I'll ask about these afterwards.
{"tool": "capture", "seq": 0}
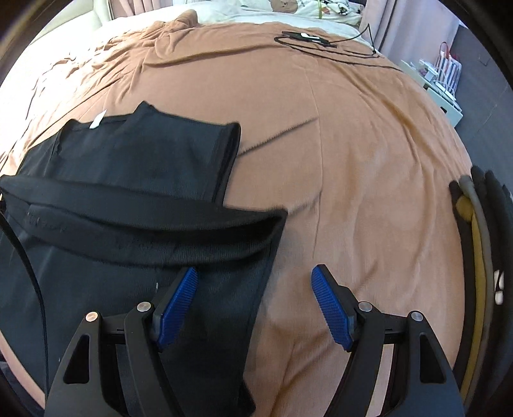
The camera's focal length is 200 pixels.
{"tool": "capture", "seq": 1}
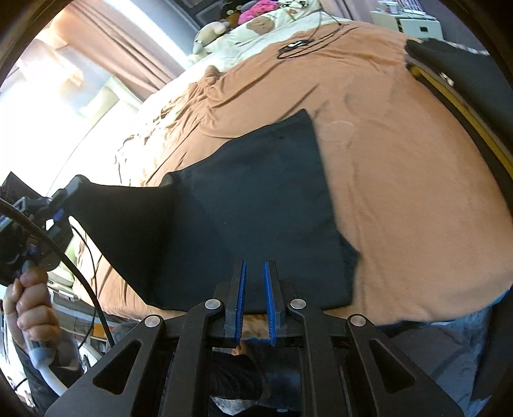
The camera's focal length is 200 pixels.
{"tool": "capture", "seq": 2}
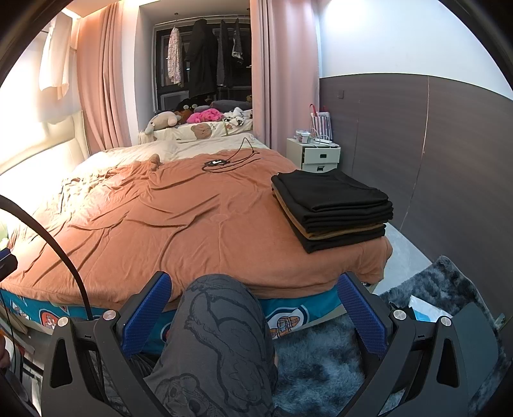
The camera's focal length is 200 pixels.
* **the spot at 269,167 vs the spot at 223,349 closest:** the spot at 223,349
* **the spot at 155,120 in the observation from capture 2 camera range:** 50 in
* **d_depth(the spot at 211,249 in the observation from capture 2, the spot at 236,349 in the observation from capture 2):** 6 in
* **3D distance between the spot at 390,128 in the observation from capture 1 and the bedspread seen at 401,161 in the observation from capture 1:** 2 in
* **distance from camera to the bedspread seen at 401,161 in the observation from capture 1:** 7 in
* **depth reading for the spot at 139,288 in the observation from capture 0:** 5 in
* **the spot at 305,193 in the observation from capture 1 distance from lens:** 8 in
